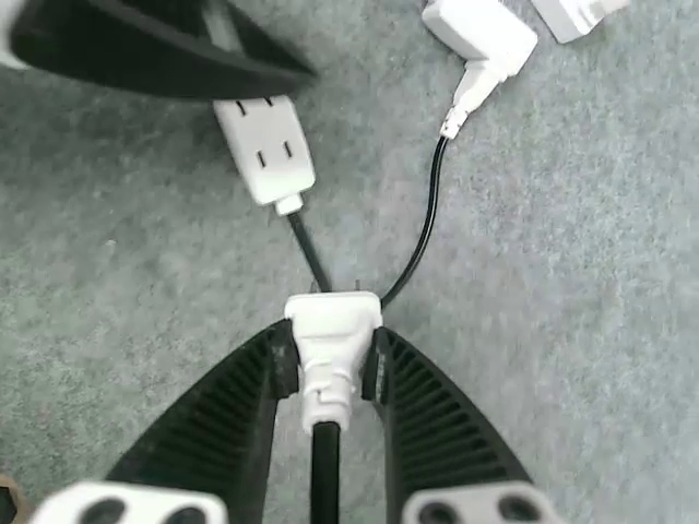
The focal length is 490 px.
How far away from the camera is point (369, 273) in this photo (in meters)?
0.252

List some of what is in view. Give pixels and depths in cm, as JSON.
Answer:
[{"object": "two-prong plug", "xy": [332, 366], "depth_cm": 12.2}]

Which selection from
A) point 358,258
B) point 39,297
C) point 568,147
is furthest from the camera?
point 568,147

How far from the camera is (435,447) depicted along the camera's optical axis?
0.289 ft

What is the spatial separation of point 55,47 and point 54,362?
6.44 inches

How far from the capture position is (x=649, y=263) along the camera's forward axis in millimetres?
313

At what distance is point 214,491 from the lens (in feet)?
0.254

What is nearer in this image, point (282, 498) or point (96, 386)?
point (96, 386)

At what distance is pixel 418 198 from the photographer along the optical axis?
0.834ft

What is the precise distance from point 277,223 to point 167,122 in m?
0.064

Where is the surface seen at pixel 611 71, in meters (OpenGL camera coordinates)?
(0.144, 0.109, -0.282)

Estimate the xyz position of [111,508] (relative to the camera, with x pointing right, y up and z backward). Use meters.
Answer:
(-0.035, -0.035, -0.071)

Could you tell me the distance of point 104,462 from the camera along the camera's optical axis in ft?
0.737

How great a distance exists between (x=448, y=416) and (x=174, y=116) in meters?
0.177

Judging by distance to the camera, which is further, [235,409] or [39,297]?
[39,297]

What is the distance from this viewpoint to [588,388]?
313 millimetres

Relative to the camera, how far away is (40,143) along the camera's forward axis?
0.646 feet
